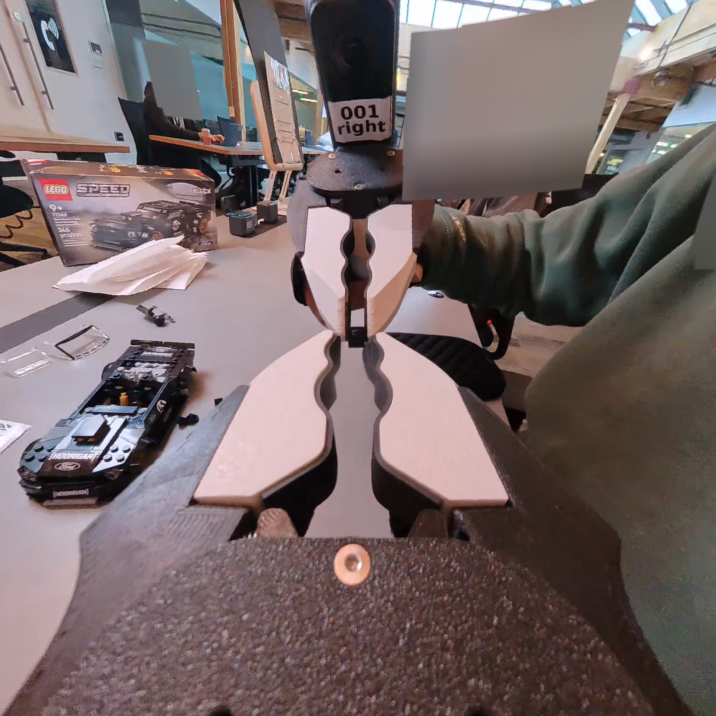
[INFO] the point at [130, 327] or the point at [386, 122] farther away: the point at [130, 327]
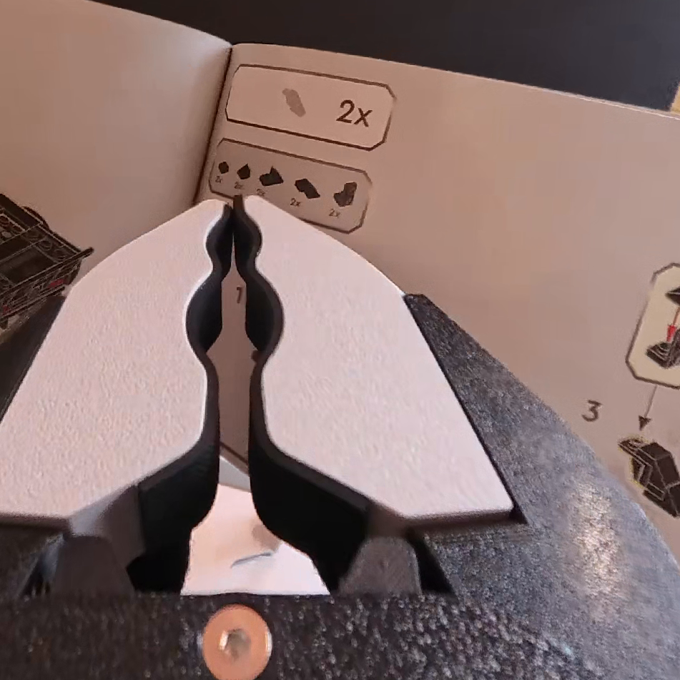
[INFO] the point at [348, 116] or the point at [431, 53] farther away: the point at [431, 53]
